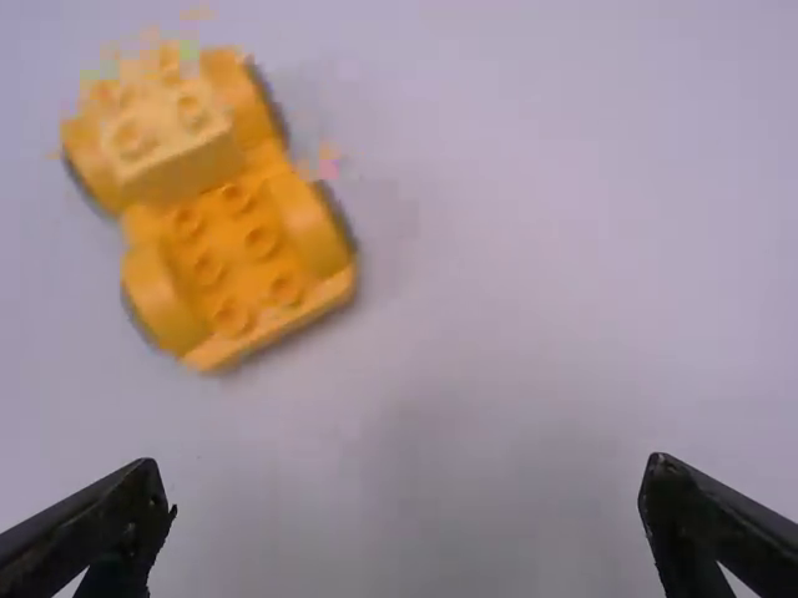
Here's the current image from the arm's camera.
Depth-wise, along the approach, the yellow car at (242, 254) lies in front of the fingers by 0.056 metres.
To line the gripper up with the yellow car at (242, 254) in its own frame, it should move 0.044 metres left and 0.027 metres up.
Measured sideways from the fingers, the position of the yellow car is 0.044 metres left.
